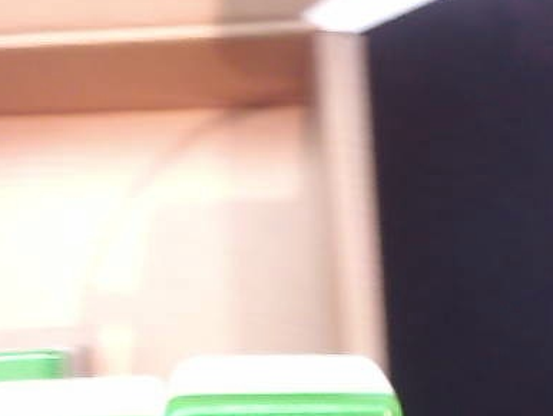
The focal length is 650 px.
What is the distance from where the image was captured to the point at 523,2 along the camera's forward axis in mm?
244

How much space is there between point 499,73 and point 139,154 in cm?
13.1

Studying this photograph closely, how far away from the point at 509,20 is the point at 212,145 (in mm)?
114

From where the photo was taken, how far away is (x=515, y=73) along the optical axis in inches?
9.49

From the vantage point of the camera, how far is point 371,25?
243 millimetres

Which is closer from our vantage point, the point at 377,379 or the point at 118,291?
the point at 377,379

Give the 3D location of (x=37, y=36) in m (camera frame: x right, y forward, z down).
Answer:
(-0.064, 0.176, -0.046)

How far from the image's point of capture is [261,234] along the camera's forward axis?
0.755 ft

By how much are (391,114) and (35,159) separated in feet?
0.422

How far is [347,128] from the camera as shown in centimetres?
17.8

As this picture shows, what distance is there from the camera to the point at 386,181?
235 millimetres

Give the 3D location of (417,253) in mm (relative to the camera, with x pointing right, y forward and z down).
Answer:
(49, 232, 16)

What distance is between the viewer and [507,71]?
24.1cm

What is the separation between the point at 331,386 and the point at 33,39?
0.135m

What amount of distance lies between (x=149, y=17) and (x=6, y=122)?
8.6 centimetres

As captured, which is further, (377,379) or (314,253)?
(314,253)

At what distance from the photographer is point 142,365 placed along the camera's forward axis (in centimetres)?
22.3

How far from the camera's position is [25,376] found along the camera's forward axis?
0.658 feet

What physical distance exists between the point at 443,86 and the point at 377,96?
23 mm

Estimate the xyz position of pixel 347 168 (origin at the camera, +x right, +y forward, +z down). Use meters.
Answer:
(0.019, 0.177, -0.010)

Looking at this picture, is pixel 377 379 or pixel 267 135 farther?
pixel 267 135
